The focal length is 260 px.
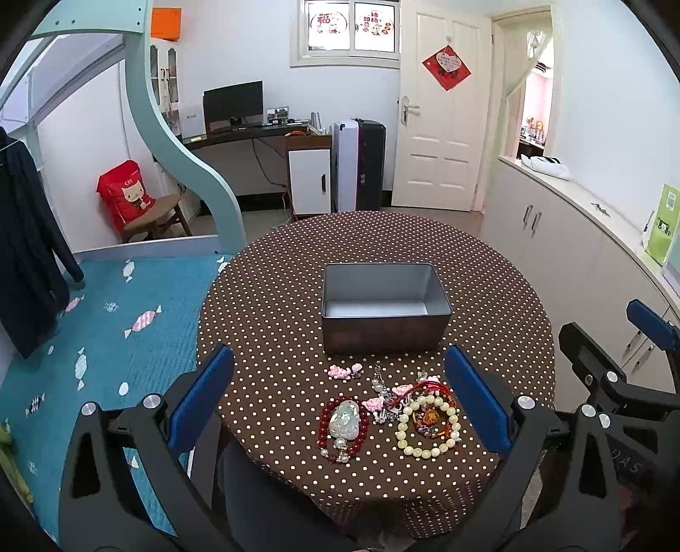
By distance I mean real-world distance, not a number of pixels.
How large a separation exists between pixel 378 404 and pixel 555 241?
106.4cm

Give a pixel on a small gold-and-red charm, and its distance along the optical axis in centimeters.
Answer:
(426, 418), 23.0 centimeters

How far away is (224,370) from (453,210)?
264.7cm

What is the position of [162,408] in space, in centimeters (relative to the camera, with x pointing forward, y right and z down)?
(6.0, -5.7, 4.3)

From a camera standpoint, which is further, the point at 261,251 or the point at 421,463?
the point at 261,251

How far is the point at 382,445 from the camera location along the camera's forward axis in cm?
21.6

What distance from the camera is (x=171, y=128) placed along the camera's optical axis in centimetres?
160.1

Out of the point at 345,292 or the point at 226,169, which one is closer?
the point at 345,292

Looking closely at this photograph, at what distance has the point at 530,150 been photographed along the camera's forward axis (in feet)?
11.599

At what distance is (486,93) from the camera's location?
163.2cm

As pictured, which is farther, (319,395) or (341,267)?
(341,267)

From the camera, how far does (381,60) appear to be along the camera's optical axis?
1.642m

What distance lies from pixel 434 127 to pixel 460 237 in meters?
1.868

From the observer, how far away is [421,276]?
0.348 metres

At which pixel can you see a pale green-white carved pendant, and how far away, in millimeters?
[345,420], 230 millimeters

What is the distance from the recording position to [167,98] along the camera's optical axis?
141.9cm

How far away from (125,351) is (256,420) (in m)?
0.673

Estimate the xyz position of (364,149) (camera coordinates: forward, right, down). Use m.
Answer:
(1.675, 0.165, -0.870)

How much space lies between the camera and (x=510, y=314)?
0.350 m
